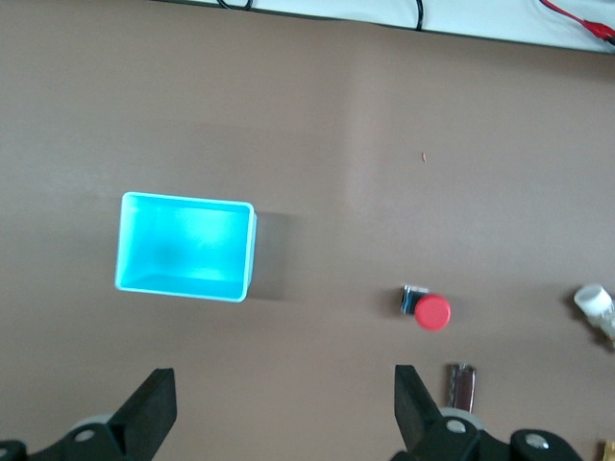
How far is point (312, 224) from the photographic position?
47.7cm

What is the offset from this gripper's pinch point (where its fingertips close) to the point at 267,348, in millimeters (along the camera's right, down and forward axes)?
(-46, 86, 321)

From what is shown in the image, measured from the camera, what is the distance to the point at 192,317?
485 mm

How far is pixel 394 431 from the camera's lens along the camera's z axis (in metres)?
0.488

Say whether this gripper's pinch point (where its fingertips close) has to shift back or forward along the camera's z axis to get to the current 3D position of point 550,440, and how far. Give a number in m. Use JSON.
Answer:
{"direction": "back", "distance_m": 0.070}

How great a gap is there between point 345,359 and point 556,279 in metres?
0.292

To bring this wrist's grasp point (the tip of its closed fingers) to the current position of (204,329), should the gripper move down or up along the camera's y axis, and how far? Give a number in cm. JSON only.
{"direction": "down", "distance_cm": 6.2}

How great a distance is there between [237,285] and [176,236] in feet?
0.342

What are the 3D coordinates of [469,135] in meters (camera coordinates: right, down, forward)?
(0.202, -0.126, 0.471)

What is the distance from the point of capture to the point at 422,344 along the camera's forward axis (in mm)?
483

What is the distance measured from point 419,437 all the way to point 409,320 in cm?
38.5

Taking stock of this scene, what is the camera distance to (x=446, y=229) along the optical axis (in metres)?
0.476

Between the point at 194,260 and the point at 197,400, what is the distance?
7.27 inches

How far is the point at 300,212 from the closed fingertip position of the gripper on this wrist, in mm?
326

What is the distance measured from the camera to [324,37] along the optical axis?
18.44 inches

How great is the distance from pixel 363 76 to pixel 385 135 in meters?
0.080

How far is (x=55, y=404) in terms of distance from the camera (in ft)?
1.610

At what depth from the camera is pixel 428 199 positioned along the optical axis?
18.70 inches

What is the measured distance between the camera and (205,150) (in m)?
0.475

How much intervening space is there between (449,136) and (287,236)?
0.792ft

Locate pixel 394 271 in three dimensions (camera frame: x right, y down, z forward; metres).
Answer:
(0.108, 0.047, 0.479)

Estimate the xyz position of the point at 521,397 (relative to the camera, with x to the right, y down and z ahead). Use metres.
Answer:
(0.277, 0.213, 0.484)
